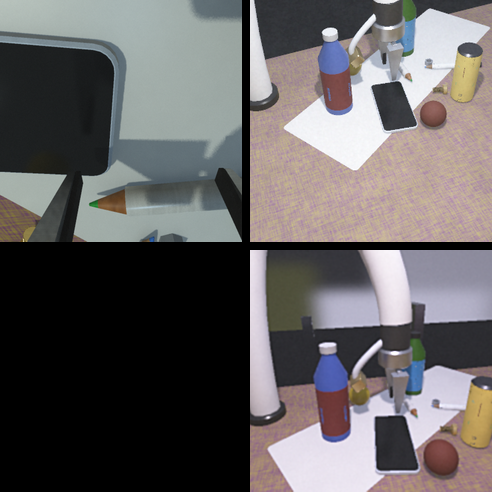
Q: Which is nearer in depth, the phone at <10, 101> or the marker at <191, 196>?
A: the phone
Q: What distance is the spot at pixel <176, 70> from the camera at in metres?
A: 0.095 m
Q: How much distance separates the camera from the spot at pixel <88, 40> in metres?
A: 0.084 m
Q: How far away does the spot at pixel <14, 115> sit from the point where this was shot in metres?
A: 0.099 m
